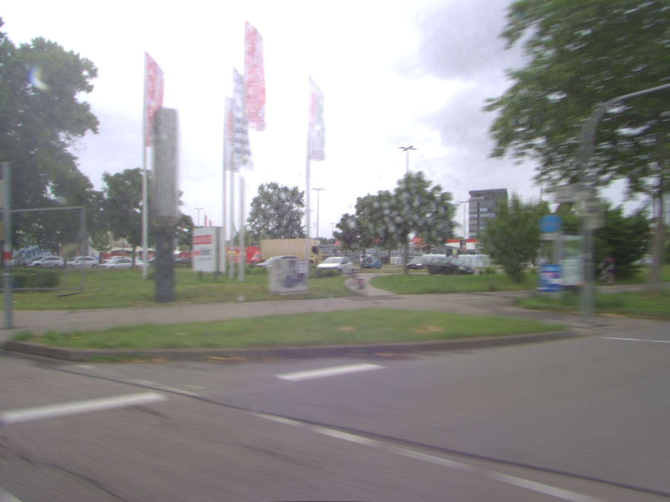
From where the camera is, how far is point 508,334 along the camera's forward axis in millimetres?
7997

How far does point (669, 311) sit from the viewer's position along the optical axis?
37.3ft

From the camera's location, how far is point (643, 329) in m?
9.83

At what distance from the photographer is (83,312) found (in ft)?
33.8

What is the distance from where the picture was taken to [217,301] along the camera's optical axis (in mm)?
12831

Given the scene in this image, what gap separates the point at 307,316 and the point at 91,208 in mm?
31921

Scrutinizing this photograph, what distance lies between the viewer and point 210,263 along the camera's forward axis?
61.9 feet

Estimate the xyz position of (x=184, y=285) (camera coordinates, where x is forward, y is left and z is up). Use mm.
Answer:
(15343, 5720, -1253)

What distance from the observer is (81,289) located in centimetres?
1440

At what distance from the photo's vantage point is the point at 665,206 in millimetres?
14678

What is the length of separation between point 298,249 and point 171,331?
43429 millimetres

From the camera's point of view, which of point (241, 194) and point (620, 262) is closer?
point (241, 194)

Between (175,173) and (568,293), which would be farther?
(568,293)

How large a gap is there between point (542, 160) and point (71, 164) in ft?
121

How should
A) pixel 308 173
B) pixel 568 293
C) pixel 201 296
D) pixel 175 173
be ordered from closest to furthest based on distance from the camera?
pixel 175 173 → pixel 568 293 → pixel 201 296 → pixel 308 173

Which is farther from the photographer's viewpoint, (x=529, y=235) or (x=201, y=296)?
(x=529, y=235)

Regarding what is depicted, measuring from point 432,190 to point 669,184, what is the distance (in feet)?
52.7

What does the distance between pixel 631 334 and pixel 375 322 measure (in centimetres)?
566

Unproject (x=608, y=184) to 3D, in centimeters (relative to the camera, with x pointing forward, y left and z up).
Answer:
(1713, -1100, 258)

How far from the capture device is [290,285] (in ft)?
48.0

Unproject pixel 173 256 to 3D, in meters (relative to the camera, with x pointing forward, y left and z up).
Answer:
(13.10, 5.26, -0.18)

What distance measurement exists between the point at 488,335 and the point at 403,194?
67.3 feet

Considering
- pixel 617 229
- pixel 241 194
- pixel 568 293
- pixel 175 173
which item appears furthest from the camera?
pixel 617 229
